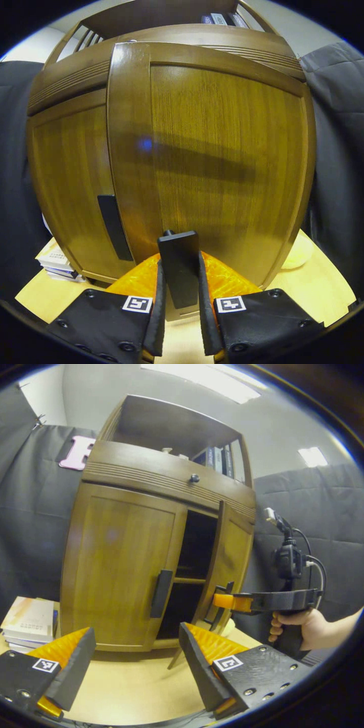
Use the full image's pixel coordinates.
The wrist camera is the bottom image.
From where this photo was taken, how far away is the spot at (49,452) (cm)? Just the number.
43.8
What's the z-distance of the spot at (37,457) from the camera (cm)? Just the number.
40.1
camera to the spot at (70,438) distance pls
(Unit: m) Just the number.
0.488
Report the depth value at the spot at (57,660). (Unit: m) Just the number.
0.050
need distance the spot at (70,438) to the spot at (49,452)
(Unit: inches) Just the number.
5.6
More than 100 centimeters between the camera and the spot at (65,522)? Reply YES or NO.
NO
